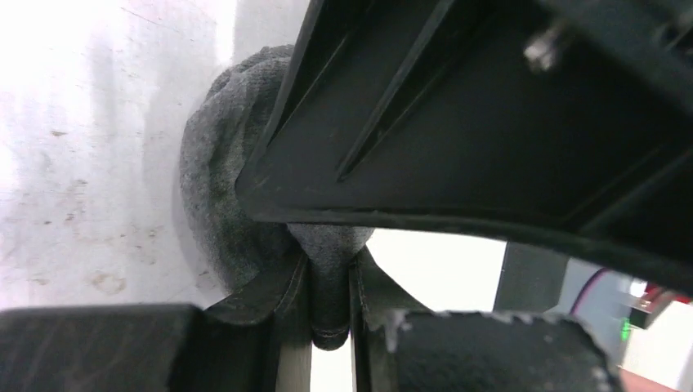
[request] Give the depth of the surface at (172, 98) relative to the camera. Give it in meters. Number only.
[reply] 0.110
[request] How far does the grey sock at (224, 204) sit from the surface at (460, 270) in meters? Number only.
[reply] 0.173
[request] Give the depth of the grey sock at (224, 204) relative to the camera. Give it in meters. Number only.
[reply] 0.125
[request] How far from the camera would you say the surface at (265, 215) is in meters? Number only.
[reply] 0.095
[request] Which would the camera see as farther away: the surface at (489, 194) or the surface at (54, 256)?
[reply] surface at (54, 256)
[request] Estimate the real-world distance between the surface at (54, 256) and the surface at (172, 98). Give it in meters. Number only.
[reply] 0.057
